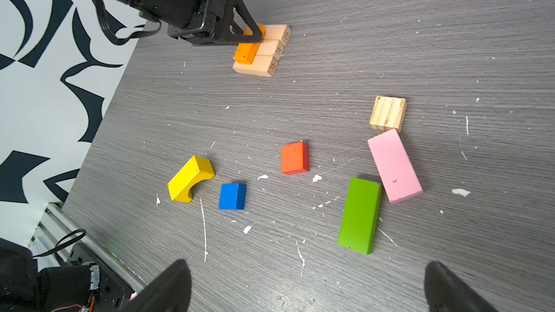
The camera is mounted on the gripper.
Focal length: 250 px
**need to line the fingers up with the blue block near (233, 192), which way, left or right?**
Left

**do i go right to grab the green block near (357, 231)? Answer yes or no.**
Yes

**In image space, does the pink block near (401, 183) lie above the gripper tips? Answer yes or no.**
Yes

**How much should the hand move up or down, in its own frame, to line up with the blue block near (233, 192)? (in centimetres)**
11.0 cm down

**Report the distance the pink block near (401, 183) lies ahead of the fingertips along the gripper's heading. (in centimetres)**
About 11.2 cm

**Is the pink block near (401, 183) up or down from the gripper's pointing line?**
Down

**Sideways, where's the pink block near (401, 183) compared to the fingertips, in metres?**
0.085 m to the right

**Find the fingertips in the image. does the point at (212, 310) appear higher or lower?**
Lower

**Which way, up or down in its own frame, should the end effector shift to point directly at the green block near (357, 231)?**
Down

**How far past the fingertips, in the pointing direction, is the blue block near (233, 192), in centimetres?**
About 17.7 cm

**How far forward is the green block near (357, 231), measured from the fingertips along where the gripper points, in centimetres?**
About 9.7 cm

